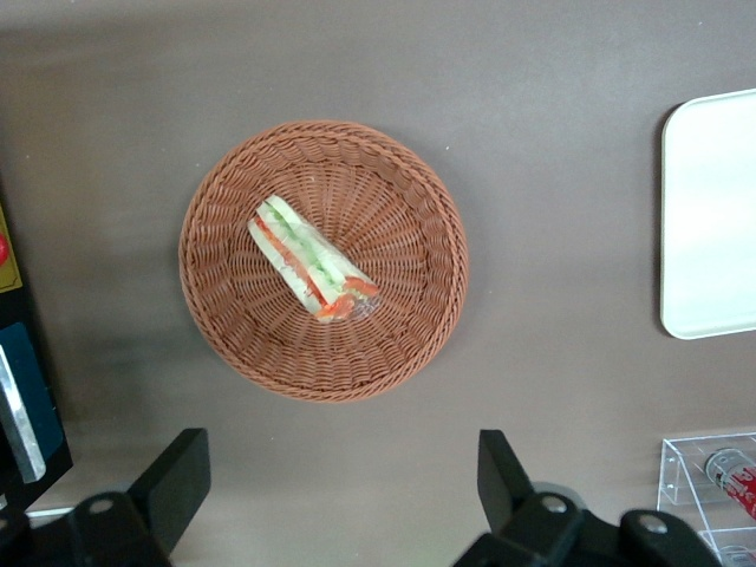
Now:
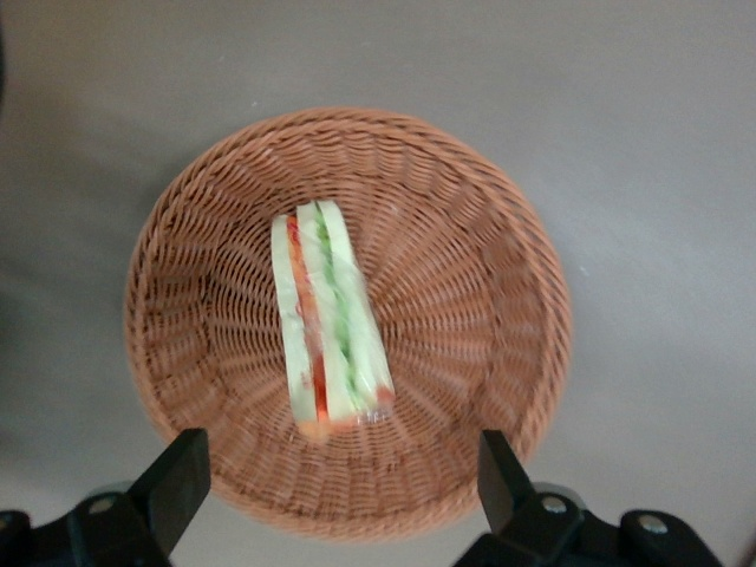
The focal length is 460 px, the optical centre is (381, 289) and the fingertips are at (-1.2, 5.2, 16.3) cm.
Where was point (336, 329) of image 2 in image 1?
[309, 259]
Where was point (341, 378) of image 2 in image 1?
[324, 281]
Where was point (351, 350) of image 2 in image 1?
[322, 265]
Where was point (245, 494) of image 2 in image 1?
[304, 388]
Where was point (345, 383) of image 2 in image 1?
[327, 282]
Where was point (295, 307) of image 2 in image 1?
[284, 262]
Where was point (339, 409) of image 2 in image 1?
[332, 297]
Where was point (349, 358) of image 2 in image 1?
[323, 270]
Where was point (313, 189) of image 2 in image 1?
[260, 194]
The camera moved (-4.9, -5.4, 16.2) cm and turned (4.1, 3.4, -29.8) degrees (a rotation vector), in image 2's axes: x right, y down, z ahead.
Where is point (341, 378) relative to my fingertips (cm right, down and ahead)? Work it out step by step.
Same point in image 1: (324, 281)
Lens distortion: small
Without the rotation = (324, 281) rotated by (-4.1, -3.4, 29.8) degrees = (301, 278)
Disparity in y = 278 - 378 = -100 px
Pixels from centre = 278 - 289 = -11 px
Depth = (focal length * move down - pixels from centre * move ahead) / disparity = (460 * (-5.4) - (-11) * 16.2) / (-100) = (-2484 - (-178.2)) / (-100) = -2305.8 / (-100) = 23.1 cm
Right of the camera = (x - centre x) * depth / focal length = (341 - 381) * 23.1 / 460 = -2.0 cm
Down from the camera = (y - centre y) * depth / focal length = (378 - 289) * 23.1 / 460 = 4.5 cm
From the fingertips = (right, down, depth) - fingertips = (-2.0, 4.5, 23.1) - (-1.2, 5.2, 16.3) = (-0.8, -0.7, 6.8) cm
Between the fingers? no
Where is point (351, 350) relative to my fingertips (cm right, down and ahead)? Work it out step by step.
Same point in image 1: (322, 265)
Lens distortion: small
Without the rotation = (322, 265) rotated by (-4.1, -3.4, 29.8) degrees = (307, 263)
Disparity in y = 263 - 350 = -87 px
Pixels from centre = 263 - 289 = -26 px
Depth = (focal length * move down - pixels from centre * move ahead) / disparity = (460 * (-5.4) - (-26) * 16.2) / (-87) = (-2484 - (-421.2)) / (-87) = -2062.8 / (-87) = 23.7 cm
Right of the camera = (x - centre x) * depth / focal length = (351 - 381) * 23.7 / 460 = -1.5 cm
Down from the camera = (y - centre y) * depth / focal length = (350 - 289) * 23.7 / 460 = 3.1 cm
From the fingertips = (right, down, depth) - fingertips = (-1.5, 3.1, 23.7) - (-1.2, 5.2, 16.3) = (-0.3, -2.1, 7.4) cm
Between the fingers? no
